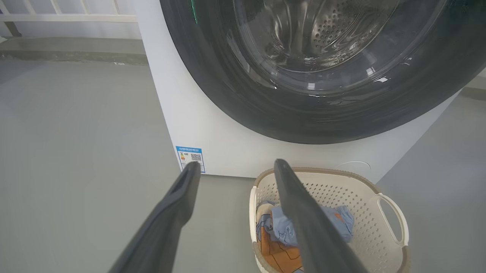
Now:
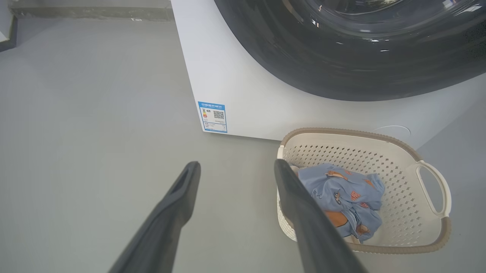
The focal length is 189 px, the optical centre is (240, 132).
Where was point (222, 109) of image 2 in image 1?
[199, 152]
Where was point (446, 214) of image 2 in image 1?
[405, 243]
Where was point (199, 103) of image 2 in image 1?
[177, 147]
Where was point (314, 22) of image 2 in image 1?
[273, 82]
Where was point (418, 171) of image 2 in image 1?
[378, 203]
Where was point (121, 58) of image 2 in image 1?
[101, 101]
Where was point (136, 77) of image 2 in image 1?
[115, 119]
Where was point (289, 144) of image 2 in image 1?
[261, 183]
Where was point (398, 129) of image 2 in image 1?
[359, 163]
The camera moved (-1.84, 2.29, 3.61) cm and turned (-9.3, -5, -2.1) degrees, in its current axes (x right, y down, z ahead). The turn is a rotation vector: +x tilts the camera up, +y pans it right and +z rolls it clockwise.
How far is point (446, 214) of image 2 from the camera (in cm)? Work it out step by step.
Same point in image 1: (405, 243)
Lens distortion: too large to triangulate
Estimated depth ≈ 28.3 cm
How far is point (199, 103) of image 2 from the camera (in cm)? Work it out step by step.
Same point in image 1: (177, 147)
Lens distortion: small
Without the rotation = (177, 147) rotated by (9.3, 5, 2.1) degrees = (195, 114)
Parallax in y = 114 − 103 = 11 px
Pixels from centre = 114 − 132 = -18 px
Depth = (focal length × move down − pixels from centre × move ahead) ÷ parallax = (189 × 2.29 − (-18) × 3.61) ÷ 11 = (432.81 − (-64.98)) ÷ 11 = 497.79 ÷ 11 = 45.3 cm
